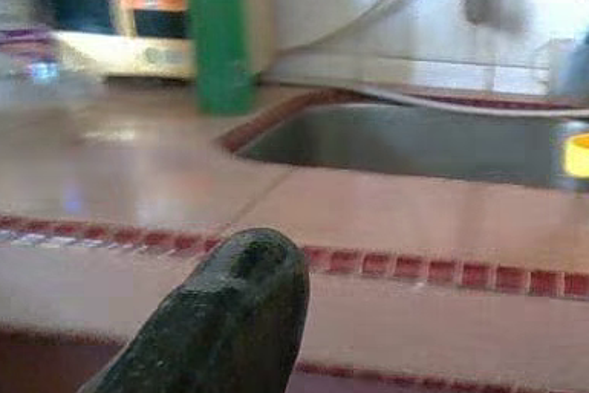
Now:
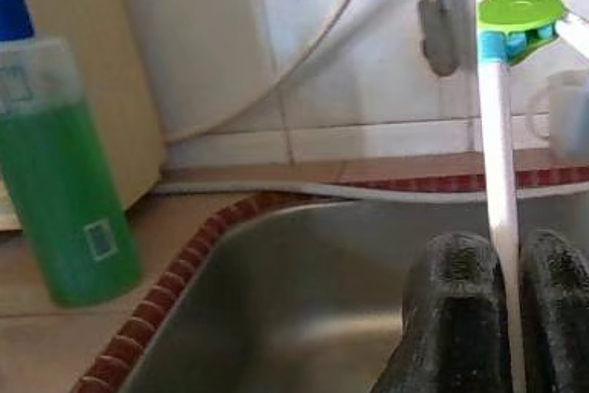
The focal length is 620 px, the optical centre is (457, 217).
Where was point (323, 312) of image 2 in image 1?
hidden
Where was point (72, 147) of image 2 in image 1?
[234, 11]
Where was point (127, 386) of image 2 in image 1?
[244, 148]
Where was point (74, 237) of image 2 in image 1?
[226, 67]
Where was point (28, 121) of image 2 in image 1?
out of view
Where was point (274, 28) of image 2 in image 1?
out of view
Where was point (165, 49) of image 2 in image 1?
out of view
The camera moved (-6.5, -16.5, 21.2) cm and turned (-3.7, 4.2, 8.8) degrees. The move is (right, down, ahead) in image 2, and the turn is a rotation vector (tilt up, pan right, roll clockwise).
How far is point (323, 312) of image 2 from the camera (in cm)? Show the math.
Match in image 1: hidden, so can't triangulate
Estimated depth ≈ 60.7 cm
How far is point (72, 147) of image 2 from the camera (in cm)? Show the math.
Match in image 1: (234, 11)
Lens distortion: small
Without the rotation = (234, 11) rotated by (3.7, -4.2, -8.8) degrees = (141, 1)
Shift in y = 1 - 147 = -146 px
Pixels from centre = 1 - 217 = -216 px
Depth = (focal length * move down - pixels from centre * move ahead) / shift = (620 * (-16.5) - (-216) * 21.2) / (-146) = (-10230 - (-4579.2)) / (-146) = -5650.8 / (-146) = 38.7 cm
